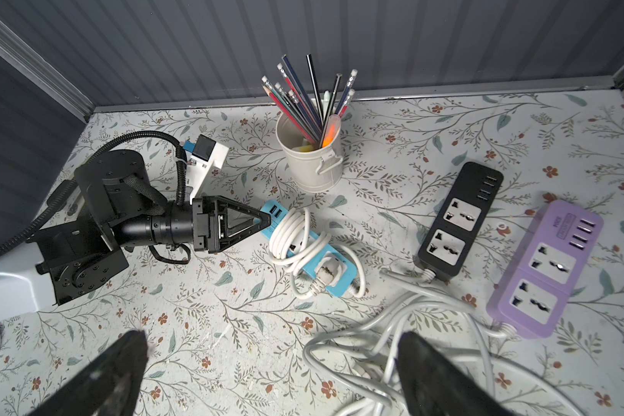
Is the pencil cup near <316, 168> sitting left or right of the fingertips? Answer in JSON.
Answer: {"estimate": "right"}
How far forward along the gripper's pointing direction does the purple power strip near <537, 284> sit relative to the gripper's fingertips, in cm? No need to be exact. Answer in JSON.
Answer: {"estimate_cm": 16}
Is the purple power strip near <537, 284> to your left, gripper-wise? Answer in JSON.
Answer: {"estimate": false}
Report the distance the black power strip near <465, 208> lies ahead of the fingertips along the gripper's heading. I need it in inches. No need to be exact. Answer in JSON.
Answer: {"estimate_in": 9}
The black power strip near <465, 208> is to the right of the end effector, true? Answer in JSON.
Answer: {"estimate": true}
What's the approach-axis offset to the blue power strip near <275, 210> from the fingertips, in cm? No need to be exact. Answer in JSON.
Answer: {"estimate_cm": 27}
